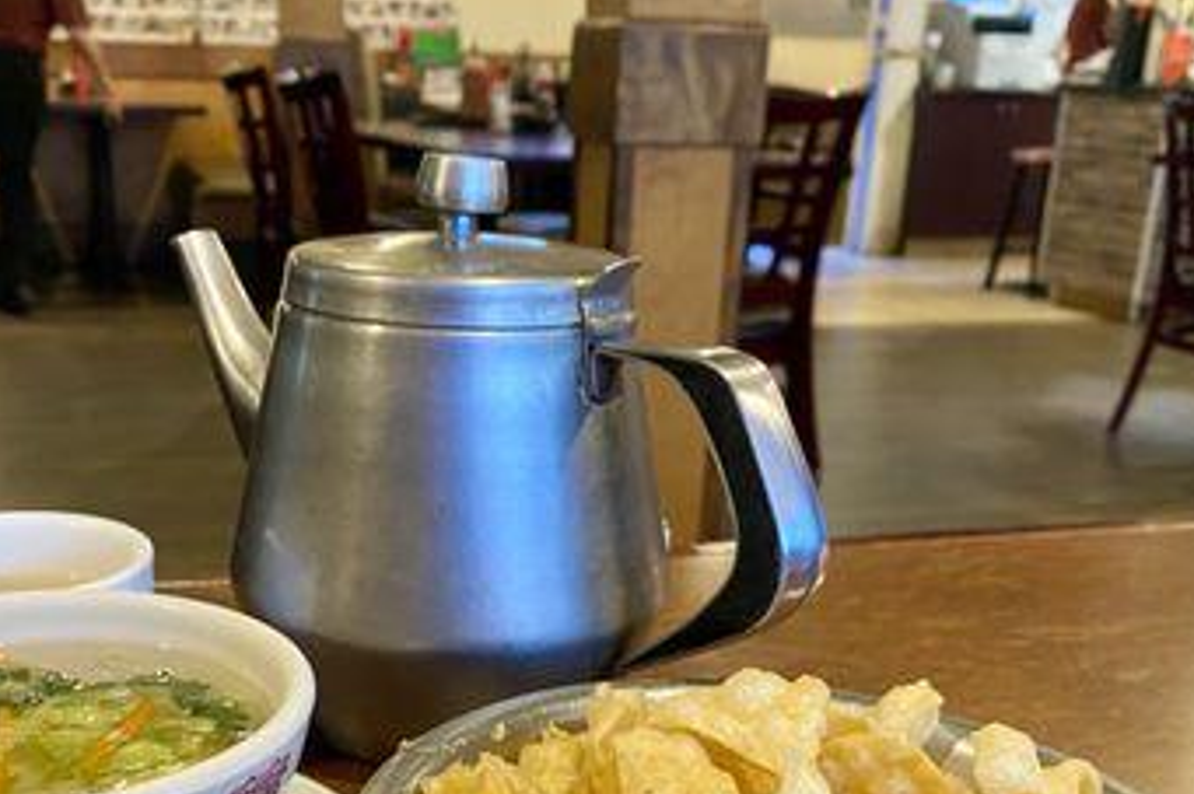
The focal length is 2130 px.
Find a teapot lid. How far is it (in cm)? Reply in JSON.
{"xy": [460, 267], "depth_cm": 54.2}
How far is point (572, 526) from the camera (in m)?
0.545
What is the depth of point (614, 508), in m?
0.556
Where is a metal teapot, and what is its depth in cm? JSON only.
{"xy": [477, 463], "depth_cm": 53.2}
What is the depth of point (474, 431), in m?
0.531
